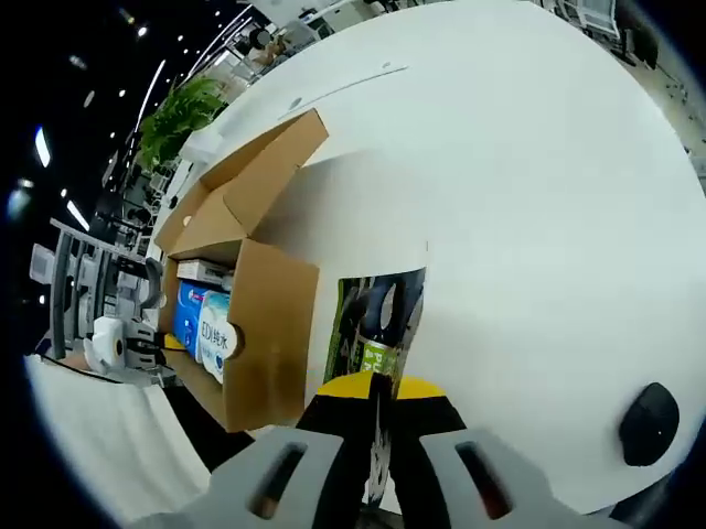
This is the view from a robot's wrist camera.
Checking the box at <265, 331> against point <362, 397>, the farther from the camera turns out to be the box at <265, 331>.
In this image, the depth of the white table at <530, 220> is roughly 146 mm.
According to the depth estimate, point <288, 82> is 483 mm from the camera.
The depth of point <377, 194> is 216 mm.
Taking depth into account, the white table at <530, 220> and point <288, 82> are 709 mm apart.
